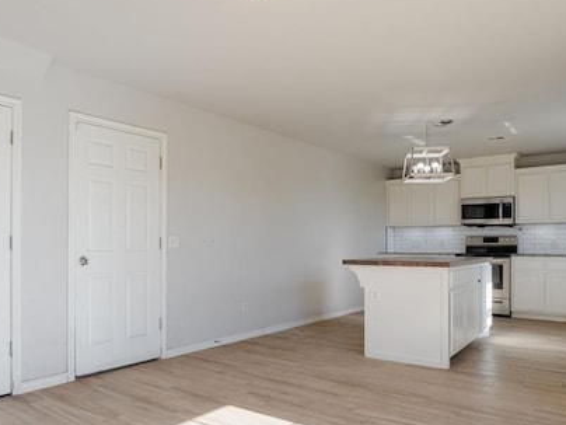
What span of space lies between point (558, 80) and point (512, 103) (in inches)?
24.0

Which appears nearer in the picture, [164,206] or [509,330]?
[164,206]

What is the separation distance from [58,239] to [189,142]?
1.69 meters

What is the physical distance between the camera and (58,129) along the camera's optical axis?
3.61 m

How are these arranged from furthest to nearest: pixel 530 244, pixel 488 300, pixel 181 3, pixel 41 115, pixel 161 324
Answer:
pixel 530 244
pixel 488 300
pixel 161 324
pixel 41 115
pixel 181 3

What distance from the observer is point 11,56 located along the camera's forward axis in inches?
129

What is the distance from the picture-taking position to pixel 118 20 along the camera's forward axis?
2953 millimetres

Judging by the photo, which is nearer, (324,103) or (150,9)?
(150,9)

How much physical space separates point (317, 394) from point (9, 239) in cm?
251

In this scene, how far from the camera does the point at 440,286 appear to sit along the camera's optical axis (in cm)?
404

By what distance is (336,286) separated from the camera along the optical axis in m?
6.95

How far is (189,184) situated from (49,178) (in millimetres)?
1423

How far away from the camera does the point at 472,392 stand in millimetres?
3335

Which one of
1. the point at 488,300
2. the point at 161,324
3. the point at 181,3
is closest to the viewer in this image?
the point at 181,3

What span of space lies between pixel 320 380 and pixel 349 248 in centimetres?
382

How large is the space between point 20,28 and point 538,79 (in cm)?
402

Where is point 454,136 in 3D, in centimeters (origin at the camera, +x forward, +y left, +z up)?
(604, -220, 96)

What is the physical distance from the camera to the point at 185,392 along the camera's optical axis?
3.30 meters

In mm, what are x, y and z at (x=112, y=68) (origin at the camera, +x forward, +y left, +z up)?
(3703, 1365, 1144)

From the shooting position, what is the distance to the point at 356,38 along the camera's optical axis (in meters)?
3.26

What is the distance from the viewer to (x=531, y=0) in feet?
9.17

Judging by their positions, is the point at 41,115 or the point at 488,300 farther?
the point at 488,300

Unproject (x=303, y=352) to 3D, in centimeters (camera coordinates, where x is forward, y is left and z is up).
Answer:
(458, -20, -144)
